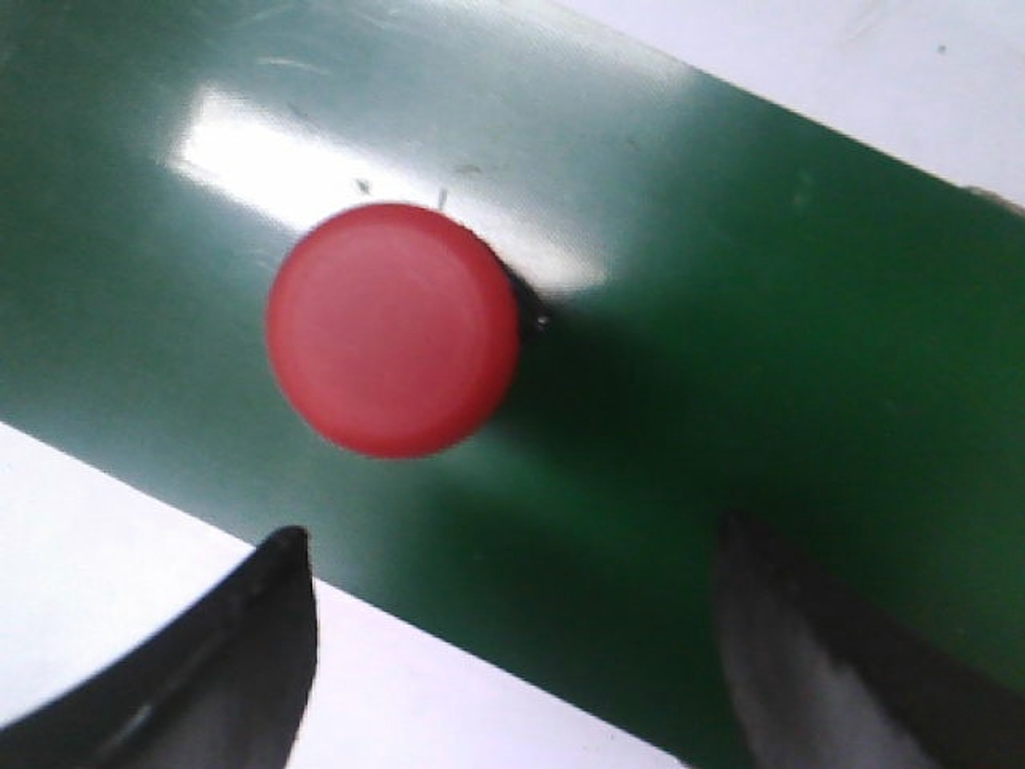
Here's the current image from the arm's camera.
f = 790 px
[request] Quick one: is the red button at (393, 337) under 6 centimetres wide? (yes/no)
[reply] Yes
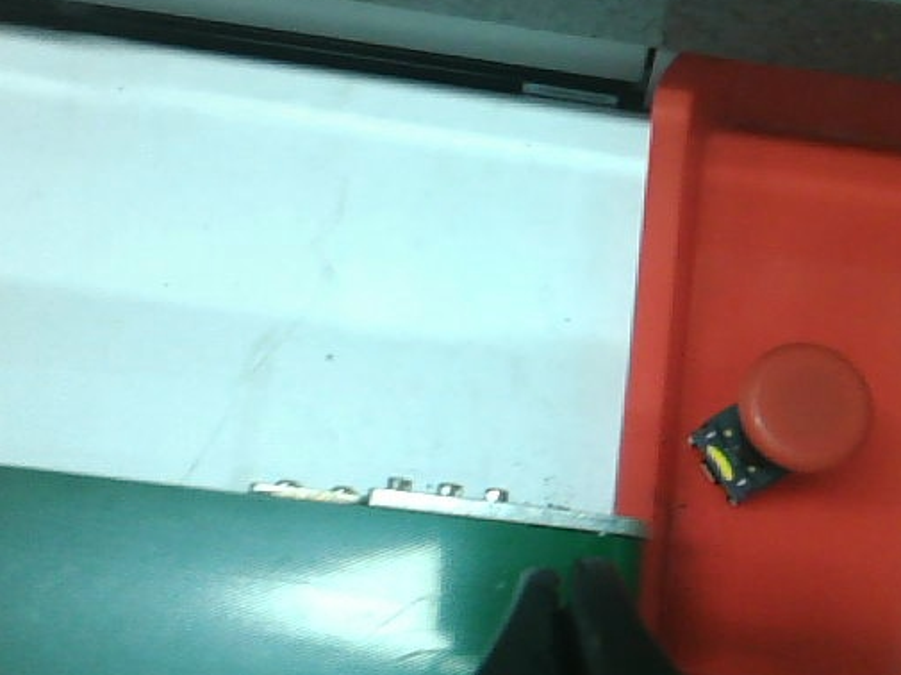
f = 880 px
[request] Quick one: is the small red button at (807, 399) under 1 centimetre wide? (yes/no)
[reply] No
